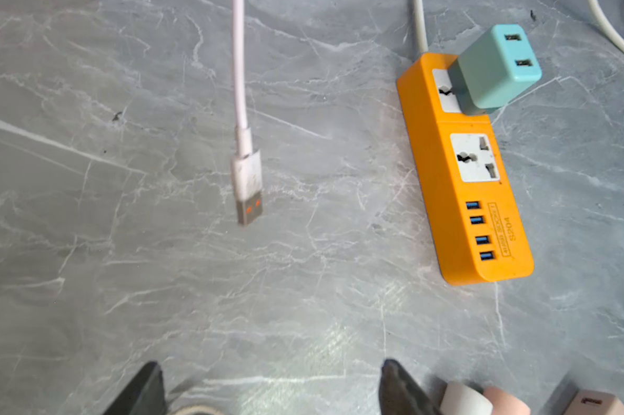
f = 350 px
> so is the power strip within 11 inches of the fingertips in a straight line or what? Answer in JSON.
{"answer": true}
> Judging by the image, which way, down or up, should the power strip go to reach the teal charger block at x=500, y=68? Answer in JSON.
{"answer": "up"}
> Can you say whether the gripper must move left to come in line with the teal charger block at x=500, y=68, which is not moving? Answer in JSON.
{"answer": false}
